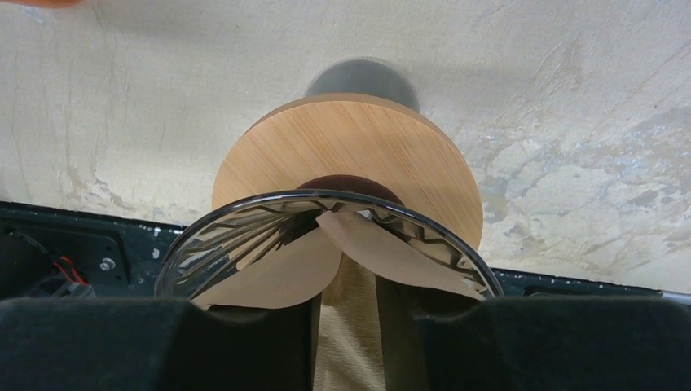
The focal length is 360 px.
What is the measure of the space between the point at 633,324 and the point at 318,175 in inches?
4.69

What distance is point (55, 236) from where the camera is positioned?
1.155 ft

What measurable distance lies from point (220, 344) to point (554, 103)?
0.29m

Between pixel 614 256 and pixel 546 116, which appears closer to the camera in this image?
pixel 546 116

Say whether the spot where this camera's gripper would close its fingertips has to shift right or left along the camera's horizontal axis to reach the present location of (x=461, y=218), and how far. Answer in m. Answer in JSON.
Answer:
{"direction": "right", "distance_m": 0.048}

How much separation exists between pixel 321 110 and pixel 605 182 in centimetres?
27.4

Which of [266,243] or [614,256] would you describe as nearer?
[266,243]

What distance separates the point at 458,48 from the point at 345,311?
200 mm

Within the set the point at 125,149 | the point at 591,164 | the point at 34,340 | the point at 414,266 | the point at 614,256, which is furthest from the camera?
the point at 614,256

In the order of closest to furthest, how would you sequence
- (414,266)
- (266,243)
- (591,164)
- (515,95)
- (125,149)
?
(414,266) → (266,243) → (515,95) → (591,164) → (125,149)

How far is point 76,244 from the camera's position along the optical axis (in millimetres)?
356

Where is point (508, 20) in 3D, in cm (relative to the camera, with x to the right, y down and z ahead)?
(10.4, -12.0, 23.4)

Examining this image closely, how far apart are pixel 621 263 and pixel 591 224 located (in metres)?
0.06

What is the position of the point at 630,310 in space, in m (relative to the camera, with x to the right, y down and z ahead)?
(0.027, 0.011, 0.034)

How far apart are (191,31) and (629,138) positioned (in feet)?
1.10

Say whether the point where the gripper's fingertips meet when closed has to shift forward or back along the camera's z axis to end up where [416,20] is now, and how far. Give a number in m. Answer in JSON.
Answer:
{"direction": "forward", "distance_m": 0.088}

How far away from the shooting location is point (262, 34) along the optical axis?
0.25 meters

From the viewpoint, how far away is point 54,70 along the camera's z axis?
273mm

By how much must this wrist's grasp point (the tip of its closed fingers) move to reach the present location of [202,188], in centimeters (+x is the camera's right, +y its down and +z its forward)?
(-13.5, -2.7, 17.1)

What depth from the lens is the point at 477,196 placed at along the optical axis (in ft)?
0.47

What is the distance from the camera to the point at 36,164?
32.0 cm

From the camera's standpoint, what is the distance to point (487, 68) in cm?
25.1

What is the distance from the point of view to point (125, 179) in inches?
12.69

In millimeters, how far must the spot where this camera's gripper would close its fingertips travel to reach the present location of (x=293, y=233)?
29

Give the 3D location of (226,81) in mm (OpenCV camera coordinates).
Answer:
(-95, -91, 269)

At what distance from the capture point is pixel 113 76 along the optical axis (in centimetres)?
27.2
